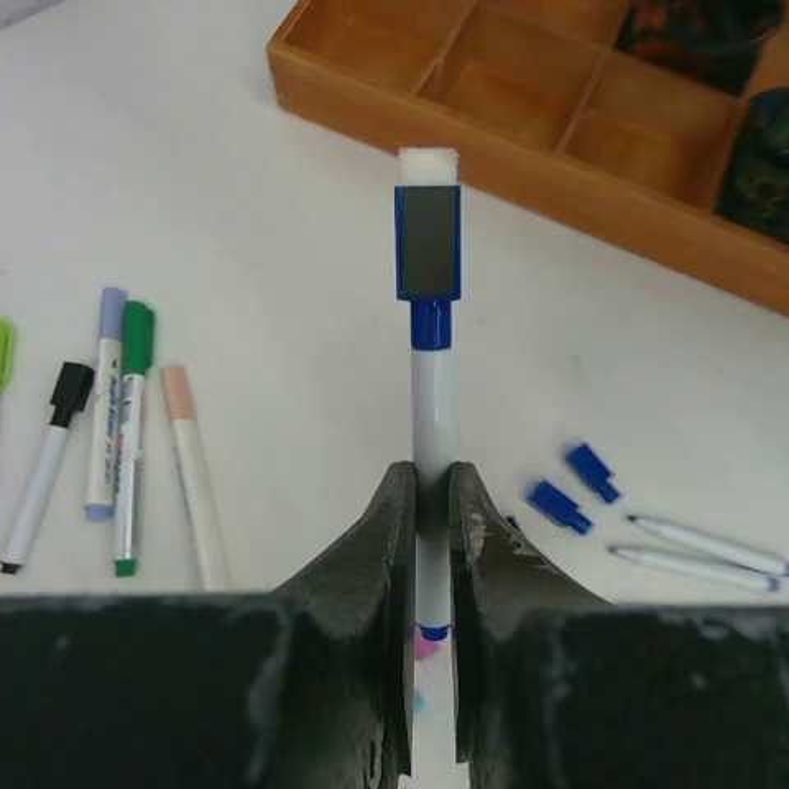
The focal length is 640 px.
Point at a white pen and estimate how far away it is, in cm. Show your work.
Location: (74, 385)
Opposite edges: (7, 572), (80, 366)
Size in pixels = √((80 − 7)² + (572 − 366)²) = 219 px
Physical size ≈ 10.2 cm
Depth = focal length × physical size ÷ size in pixels = 640 × 10.2 ÷ 219 = 29.8 cm
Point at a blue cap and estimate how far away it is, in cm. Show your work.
Location: (544, 497)
Opposite edges: (532, 487), (587, 529)
Size in pixels = √((587 − 532)² + (529 − 487)²) = 69 px
Physical size ≈ 3.4 cm
Depth = focal length × physical size ÷ size in pixels = 640 × 3.4 ÷ 69 = 31.5 cm
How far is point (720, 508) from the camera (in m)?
0.336
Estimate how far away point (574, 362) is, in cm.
35.6
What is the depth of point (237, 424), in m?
0.329
